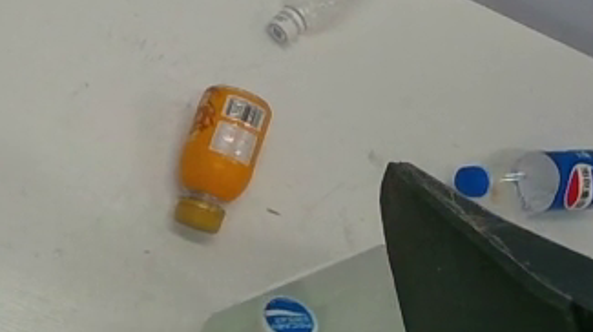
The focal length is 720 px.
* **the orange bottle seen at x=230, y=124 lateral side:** Right.
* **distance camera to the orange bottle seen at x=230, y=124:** 592 mm.
